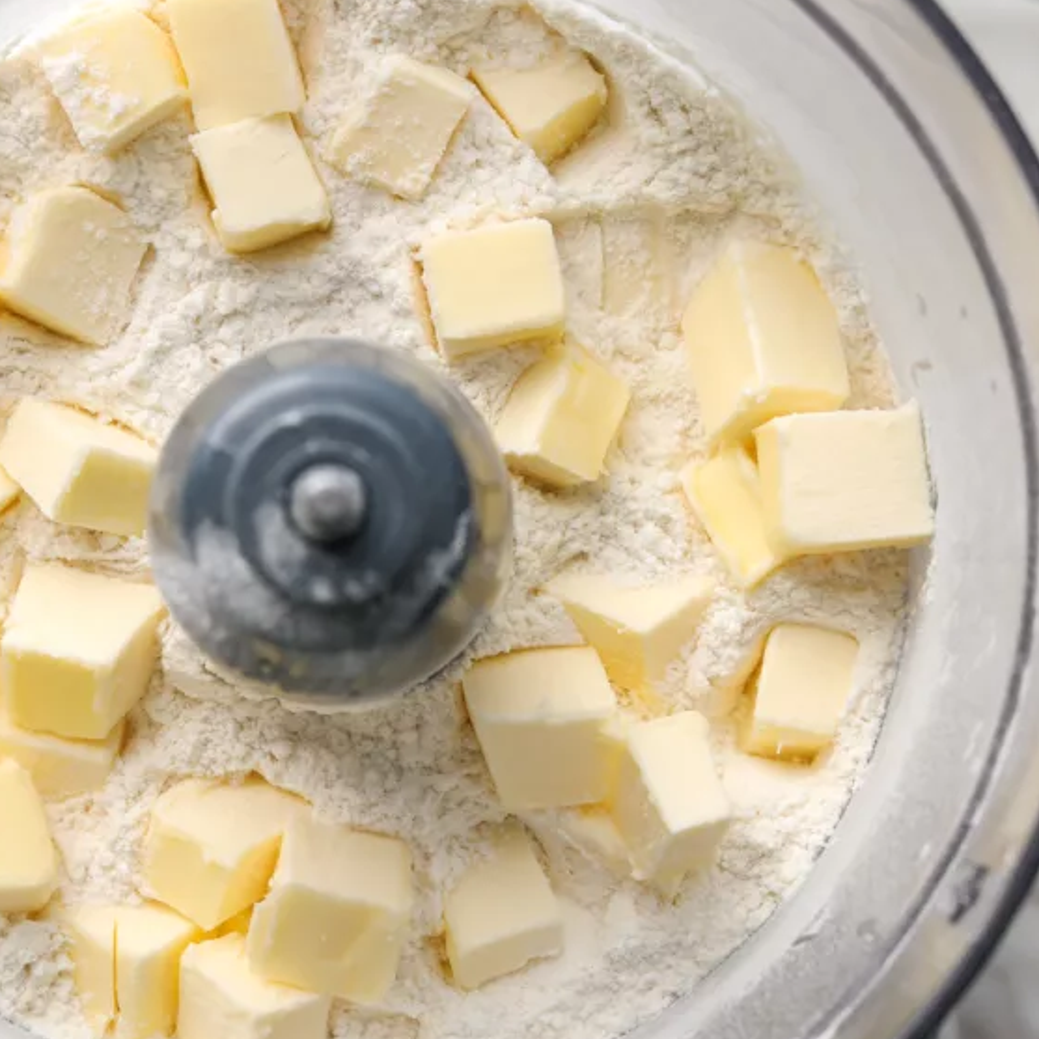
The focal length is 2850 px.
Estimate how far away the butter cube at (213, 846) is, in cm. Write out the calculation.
Endpoints: (266, 783), (197, 928)
Physical size ≈ 2.1 cm
Size in pixels = √((266 - 197)² + (928 - 783)²) = 161 px
Depth = focal length · physical size / size in pixels = 2850 · 2.1 / 161 = 37.2 cm
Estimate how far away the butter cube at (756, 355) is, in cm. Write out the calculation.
Endpoints: (738, 240), (780, 416)
Physical size ≈ 2.4 cm
Size in pixels = √((780 - 738)² + (416 - 240)²) = 181 px
Depth = focal length · physical size / size in pixels = 2850 · 2.4 / 181 = 37.8 cm
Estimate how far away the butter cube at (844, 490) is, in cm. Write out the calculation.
Endpoints: (758, 481), (929, 481)
Physical size ≈ 2.2 cm
Size in pixels = 929 - 758 = 171 px
Depth = focal length · physical size / size in pixels = 2850 · 2.2 / 171 = 36.7 cm
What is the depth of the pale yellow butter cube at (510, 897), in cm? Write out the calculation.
Endpoints: (495, 831), (547, 958)
Physical size ≈ 1.8 cm
Size in pixels = √((547 - 495)² + (958 - 831)²) = 137 px
Depth = focal length · physical size / size in pixels = 2850 · 1.8 / 137 = 37.4 cm
